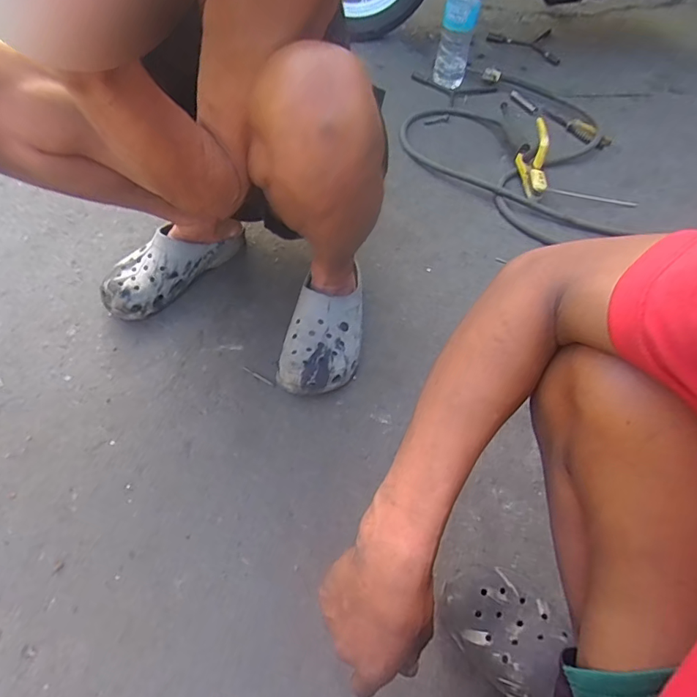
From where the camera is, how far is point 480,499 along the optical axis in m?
0.64

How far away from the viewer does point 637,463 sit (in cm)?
27.3

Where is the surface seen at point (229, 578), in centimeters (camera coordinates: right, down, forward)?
(-14.2, 27.5, 56.9)

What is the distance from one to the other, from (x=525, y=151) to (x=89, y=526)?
1.13m

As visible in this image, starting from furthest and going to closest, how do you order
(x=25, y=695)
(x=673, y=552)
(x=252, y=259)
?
(x=252, y=259) > (x=25, y=695) > (x=673, y=552)

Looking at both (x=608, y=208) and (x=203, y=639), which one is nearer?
(x=203, y=639)

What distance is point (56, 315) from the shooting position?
0.80m

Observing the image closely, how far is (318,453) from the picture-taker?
2.202 ft

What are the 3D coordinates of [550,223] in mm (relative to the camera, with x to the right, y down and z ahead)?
(428, -264, 1024)

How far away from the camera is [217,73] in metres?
0.42

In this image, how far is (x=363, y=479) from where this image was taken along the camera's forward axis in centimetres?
64.9

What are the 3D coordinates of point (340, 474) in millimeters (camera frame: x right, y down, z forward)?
(-11, 172, 655)

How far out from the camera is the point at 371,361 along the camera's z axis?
769mm

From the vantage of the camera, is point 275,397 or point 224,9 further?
point 275,397

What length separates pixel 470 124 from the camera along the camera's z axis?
125.6 cm

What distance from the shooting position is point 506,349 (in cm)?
31.7

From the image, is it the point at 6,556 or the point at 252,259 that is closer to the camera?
the point at 6,556

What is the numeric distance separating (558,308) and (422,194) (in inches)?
32.20

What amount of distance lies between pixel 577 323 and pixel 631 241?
0.06 m

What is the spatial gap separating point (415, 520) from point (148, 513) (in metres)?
0.43

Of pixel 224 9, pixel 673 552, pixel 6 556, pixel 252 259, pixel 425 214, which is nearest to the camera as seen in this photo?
pixel 673 552

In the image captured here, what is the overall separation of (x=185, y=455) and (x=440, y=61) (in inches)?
48.78

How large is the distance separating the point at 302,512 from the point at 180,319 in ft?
1.27
